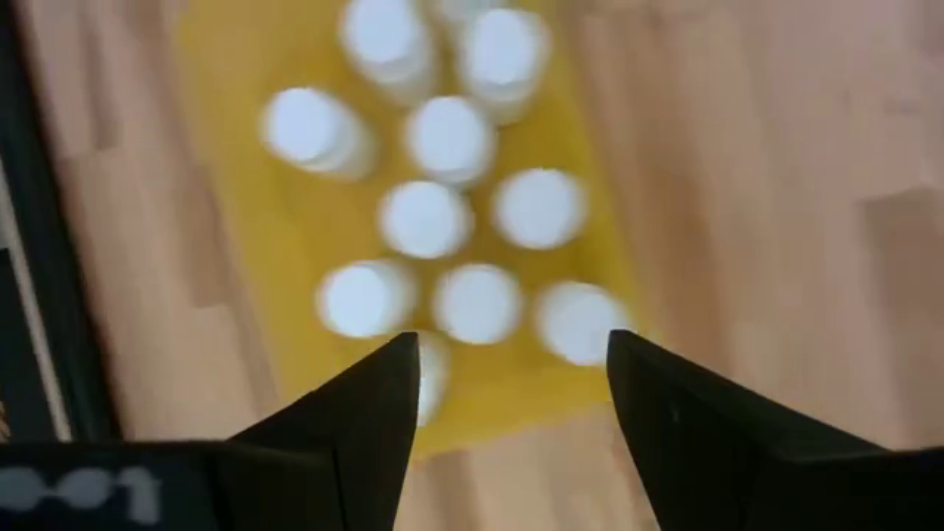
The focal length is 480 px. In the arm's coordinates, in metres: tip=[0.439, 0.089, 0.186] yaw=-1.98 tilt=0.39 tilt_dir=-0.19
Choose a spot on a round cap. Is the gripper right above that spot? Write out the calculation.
Round cap: pixel (477, 303)
Where the gripper would land: (521, 310)
Gap right in the image ≈ -0.021 m
Gap up in the image ≈ 0.007 m
Image right, in the arm's axes = (cos(yaw), sin(yaw)) = (cos(-1.98), sin(-1.98)) = (-0.398, -0.917)
Image up, in the arm's axes = (-sin(yaw), cos(yaw)) = (0.917, -0.398)
Move = gap right × image right + gap up × image up = -0.021 × (-0.398, -0.917) + 0.007 × (0.917, -0.398) = (0.015, 0.016) m
Goal = tip + move = (0.439, 0.089) + (0.015, 0.016) = (0.454, 0.105) m
Distance to move = √(0.015² + 0.016²) = 0.022 m
Lined up (within 0.02 m)? 0.022 ≥ 0.02, so no
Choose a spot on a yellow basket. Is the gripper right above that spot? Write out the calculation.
Yellow basket: pixel (260, 46)
Where the gripper would land: (521, 310)
Gap right in the image ≈ -0.163 m
Gap up in the image ≈ 0.168 m
Image right, in the arm's axes = (cos(yaw), sin(yaw)) = (cos(-1.98), sin(-1.98)) = (-0.398, -0.917)
Image up, in the arm's axes = (-sin(yaw), cos(yaw)) = (0.917, -0.398)
Move = gap right × image right + gap up × image up = -0.163 × (-0.398, -0.917) + 0.168 × (0.917, -0.398) = (0.219, 0.083) m
Goal = tip + move = (0.439, 0.089) + (0.219, 0.083) = (0.658, 0.172) m
Distance to move = √(0.219² + 0.083²) = 0.234 m
Lined up (within 0.02 m)? 0.234 ≥ 0.02, so no
